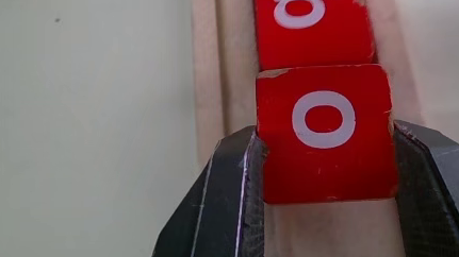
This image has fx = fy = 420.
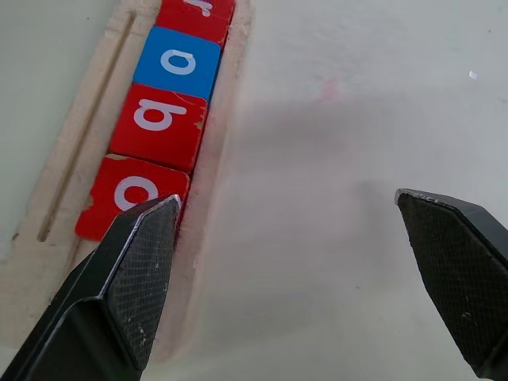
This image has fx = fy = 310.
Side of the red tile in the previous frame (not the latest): right.
